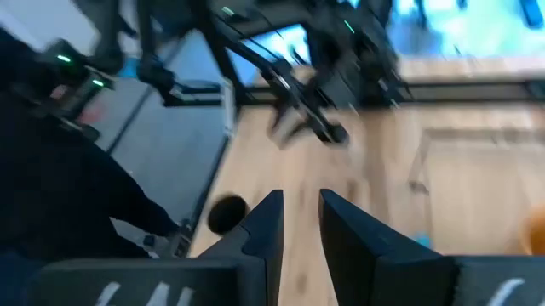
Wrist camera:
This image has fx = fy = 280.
Q1. Check if the surface at (160, 115) is closer to camera than the surface at (369, 141).
A1. No.

Q2. Check if the surface at (483, 239) is closer to camera than the surface at (400, 36).
A2. Yes.

Q3. Check if the surface at (304, 128) is closer to camera than the surface at (180, 174).
A3. Yes.

